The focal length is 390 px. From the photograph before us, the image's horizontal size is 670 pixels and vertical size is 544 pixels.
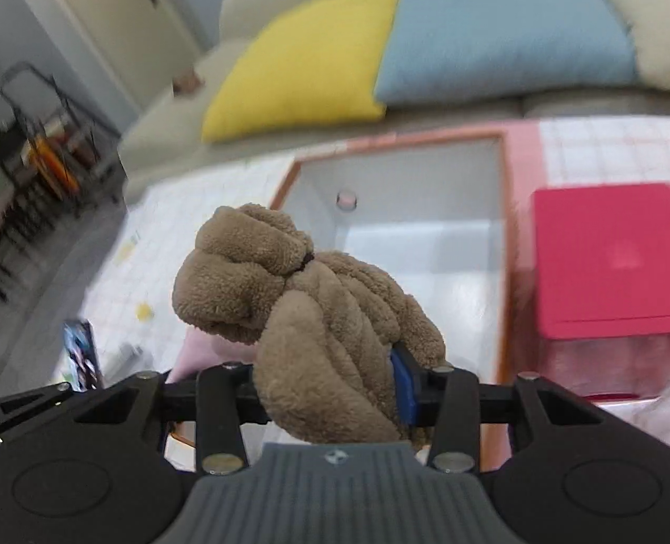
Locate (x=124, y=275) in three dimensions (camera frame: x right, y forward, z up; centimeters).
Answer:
(-39.4, 66.3, -1.0)

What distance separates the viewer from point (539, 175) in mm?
407

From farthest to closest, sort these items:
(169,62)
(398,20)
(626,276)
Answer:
1. (169,62)
2. (398,20)
3. (626,276)

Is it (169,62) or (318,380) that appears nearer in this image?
(318,380)

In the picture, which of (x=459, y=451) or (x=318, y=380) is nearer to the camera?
(x=459, y=451)

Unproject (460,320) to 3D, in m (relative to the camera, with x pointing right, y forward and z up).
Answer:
(0.116, 0.349, -0.045)

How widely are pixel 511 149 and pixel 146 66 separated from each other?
269.4cm

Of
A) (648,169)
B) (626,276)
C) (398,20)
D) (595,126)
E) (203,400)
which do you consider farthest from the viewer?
(398,20)

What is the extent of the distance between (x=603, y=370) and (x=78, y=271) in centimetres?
230.3

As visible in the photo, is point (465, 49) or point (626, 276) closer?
point (626, 276)

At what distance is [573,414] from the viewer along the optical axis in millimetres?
71

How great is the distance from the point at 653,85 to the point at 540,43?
18.3 centimetres

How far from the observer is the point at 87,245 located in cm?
199.4

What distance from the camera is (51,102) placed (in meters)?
1.99

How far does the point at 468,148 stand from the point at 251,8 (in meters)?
1.24

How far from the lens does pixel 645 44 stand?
1.163 feet

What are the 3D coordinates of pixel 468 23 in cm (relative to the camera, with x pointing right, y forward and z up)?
(21.0, 50.5, 39.0)

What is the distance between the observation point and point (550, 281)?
21.1 cm

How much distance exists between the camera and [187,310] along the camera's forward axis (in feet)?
0.42

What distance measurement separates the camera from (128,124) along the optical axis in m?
2.19

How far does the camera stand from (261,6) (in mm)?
1136

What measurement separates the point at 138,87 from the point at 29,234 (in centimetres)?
171.0

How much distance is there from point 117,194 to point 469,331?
2.37 meters
